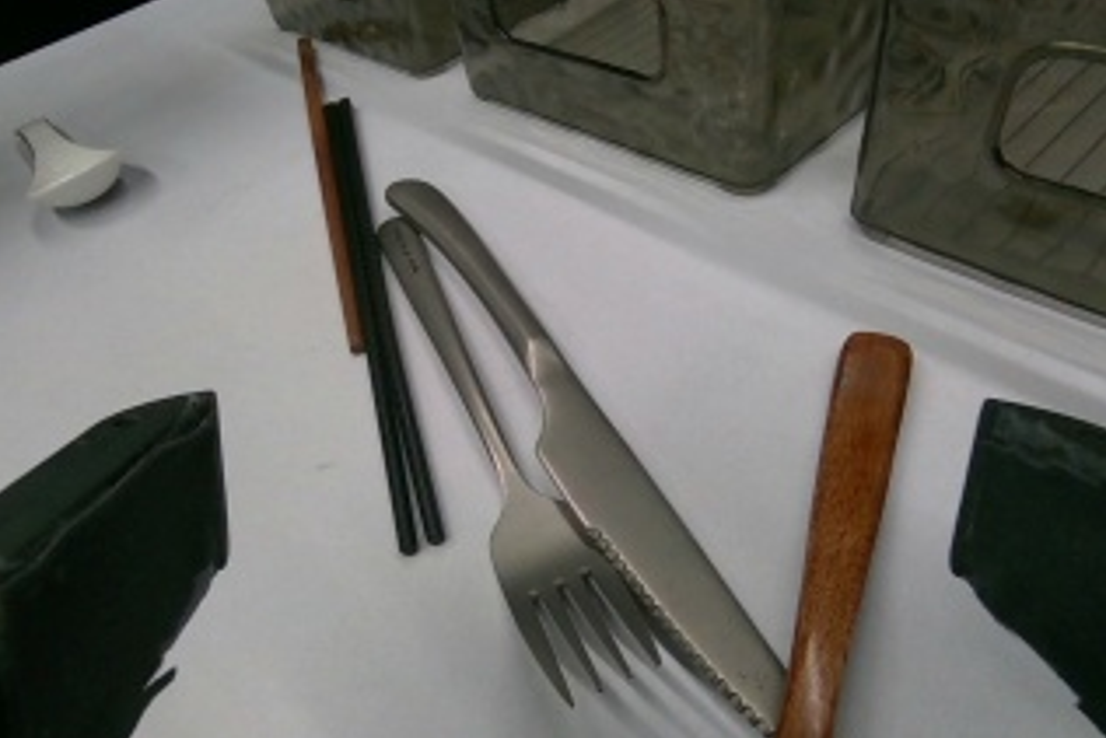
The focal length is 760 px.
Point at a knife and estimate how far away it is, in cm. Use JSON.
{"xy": [628, 515], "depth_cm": 16.8}
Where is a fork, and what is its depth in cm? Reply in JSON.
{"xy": [558, 578], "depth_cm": 16.3}
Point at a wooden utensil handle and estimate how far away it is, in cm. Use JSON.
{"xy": [869, 393], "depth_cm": 17.5}
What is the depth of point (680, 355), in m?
0.20
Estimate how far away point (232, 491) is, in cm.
20.3
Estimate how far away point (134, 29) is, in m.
0.49
